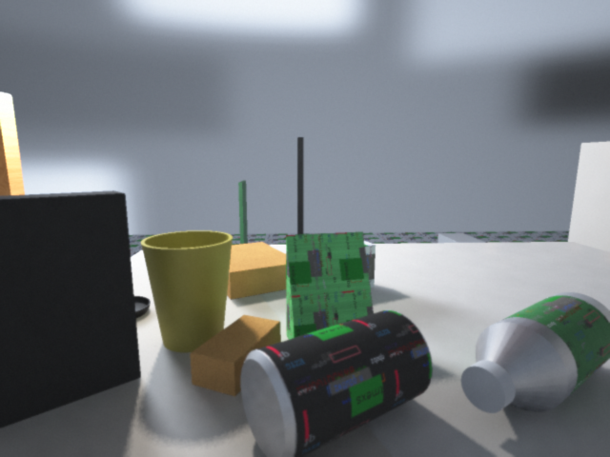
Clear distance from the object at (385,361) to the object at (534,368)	0.7in
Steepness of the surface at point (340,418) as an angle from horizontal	88°
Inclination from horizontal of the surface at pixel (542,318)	5°
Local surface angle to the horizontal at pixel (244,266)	1°
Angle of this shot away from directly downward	79°
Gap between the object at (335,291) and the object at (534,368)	3.6in
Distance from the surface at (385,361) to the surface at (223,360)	4.9in
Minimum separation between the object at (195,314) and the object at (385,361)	4.2in
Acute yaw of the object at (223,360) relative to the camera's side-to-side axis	68°
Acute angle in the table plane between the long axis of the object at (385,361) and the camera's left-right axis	34°
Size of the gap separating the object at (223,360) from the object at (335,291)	0.4in
